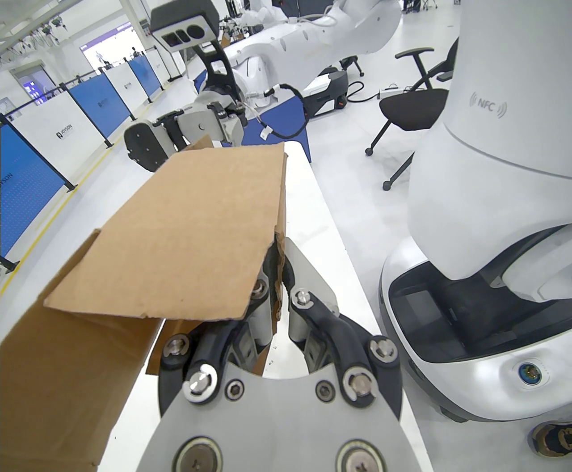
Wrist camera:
(1) ok so the spot at 398,306 and the spot at 114,108, which one is further away from the camera in this shot
Solution: the spot at 114,108
(2) ok so the spot at 376,101 and the spot at 134,239, which one is further away from the camera in this shot
Solution: the spot at 376,101
(3) ok so the spot at 342,103 and the spot at 169,355, which one is further away from the camera in this shot
Solution: the spot at 342,103
(4) How far does the spot at 114,108 sit from the spot at 398,306?
Solution: about 567.8 cm
(5) What's the range from the camera to the spot at 161,232?
Solution: about 7.9 cm
(6) How far is the spot at 161,232 away from the spot at 376,101?
Solution: about 289.7 cm
